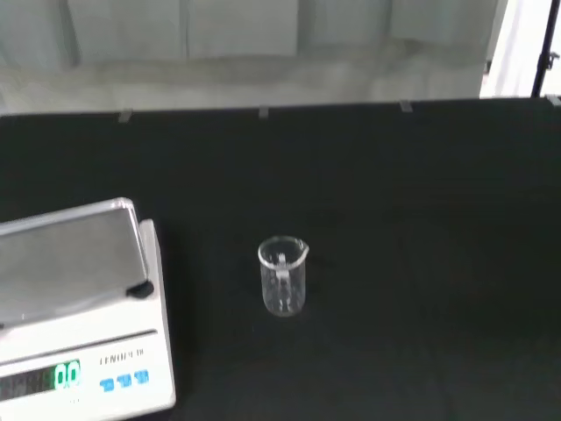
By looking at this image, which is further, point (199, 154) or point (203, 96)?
point (203, 96)

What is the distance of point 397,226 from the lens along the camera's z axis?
2.417 feet

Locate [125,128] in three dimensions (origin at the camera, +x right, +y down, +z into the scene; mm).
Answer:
(-284, -150, 973)

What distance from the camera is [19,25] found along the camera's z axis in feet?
3.559

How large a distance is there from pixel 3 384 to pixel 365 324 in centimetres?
37.0

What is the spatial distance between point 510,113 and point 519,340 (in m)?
0.534

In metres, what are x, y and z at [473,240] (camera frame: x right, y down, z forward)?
(0.252, 0.039, 0.711)

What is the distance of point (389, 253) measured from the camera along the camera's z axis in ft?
2.278

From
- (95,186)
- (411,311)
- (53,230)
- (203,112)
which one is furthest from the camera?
(203,112)

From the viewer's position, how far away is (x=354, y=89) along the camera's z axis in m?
1.213

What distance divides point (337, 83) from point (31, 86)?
26.20 inches

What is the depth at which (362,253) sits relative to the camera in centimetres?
69.6

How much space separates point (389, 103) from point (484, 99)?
17.9 centimetres

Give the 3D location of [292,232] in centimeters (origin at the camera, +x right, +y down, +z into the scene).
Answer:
(1.3, 3.0, 73.2)

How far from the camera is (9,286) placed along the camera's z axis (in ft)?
1.685

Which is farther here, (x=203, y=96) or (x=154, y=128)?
(x=203, y=96)

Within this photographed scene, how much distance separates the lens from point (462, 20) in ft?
3.709

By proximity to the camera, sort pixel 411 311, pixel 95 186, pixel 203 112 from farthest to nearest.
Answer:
pixel 203 112 → pixel 95 186 → pixel 411 311

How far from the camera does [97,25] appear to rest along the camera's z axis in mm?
1097

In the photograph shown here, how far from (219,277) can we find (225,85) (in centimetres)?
63.6

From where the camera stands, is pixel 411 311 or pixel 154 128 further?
pixel 154 128

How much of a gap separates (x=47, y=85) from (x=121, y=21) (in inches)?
9.01

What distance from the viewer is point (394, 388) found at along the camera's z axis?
0.539 meters
